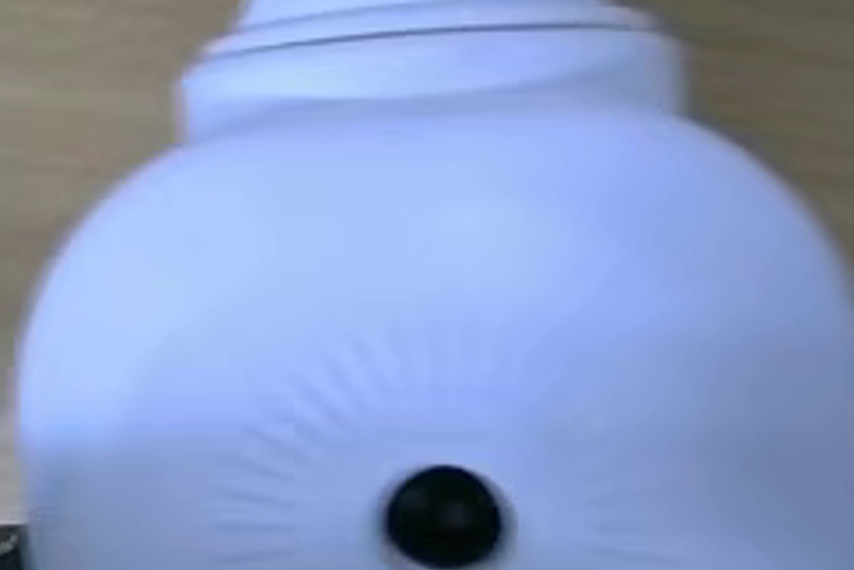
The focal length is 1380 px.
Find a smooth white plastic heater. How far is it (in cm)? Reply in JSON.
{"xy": [449, 386], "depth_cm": 8.6}
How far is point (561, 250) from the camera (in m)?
0.08
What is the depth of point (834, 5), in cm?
11.9
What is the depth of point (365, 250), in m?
0.09
